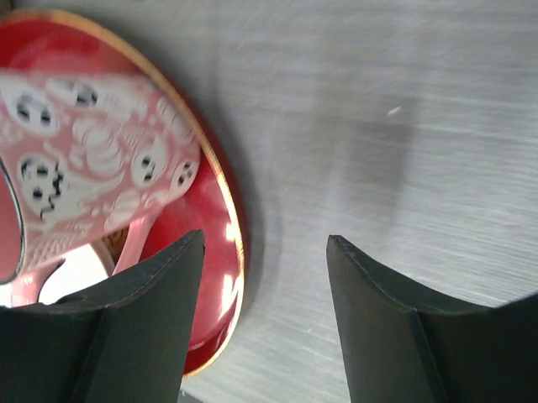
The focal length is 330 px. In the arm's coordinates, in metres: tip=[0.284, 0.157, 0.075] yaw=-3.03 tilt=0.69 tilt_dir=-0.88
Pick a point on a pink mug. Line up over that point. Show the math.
Pink mug: at (97, 150)
Going straight down, the gripper lands at: (306, 202)
Offset right in the picture: about -0.068 m
Offset up in the picture: about 0.040 m
Picture right, in the arm's axes = (cos(yaw), sin(yaw)) = (cos(-3.03), sin(-3.03)) = (-0.994, -0.111)
Picture up, in the arm's axes = (-sin(yaw), cos(yaw)) = (0.111, -0.994)
Move = offset right * picture right + offset up * picture up = -0.068 * (-0.994, -0.111) + 0.040 * (0.111, -0.994) = (0.072, -0.032) m
New position = tip + move = (0.284, 0.157) + (0.072, -0.032) = (0.356, 0.125) m
Length of the move = sqrt(0.072^2 + (-0.032)^2) = 0.079 m
Lined up before moving (within 0.02 m)? 0.079 >= 0.02, so no
